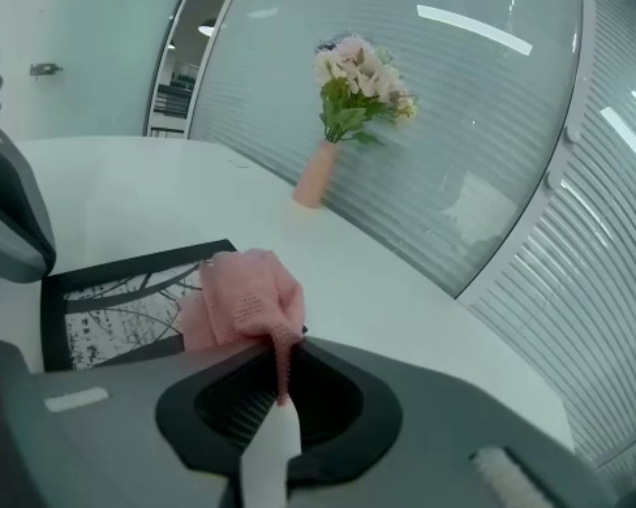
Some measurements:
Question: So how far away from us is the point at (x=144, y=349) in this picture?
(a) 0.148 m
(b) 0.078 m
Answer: b

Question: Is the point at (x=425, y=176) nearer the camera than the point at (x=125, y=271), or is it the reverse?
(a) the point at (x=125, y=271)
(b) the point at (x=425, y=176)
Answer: a

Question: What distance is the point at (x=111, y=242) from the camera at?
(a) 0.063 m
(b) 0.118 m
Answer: b

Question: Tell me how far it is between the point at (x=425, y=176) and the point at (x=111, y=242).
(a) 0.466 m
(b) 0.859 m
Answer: a

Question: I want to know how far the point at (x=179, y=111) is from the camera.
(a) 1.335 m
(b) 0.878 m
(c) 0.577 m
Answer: a

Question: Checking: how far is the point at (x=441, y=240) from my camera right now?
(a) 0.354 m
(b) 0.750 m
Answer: a

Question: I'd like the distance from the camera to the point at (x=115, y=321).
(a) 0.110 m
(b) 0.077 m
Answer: b

